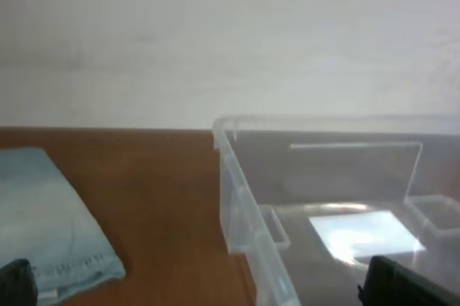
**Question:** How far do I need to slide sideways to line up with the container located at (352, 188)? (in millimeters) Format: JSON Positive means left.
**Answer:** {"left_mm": -206}

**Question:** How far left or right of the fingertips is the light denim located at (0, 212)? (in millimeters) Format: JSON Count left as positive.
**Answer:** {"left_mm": 219}

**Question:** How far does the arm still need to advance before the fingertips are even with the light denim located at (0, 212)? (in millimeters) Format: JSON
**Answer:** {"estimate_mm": 230}

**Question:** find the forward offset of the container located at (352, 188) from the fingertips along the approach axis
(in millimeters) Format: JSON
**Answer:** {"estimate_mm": 332}

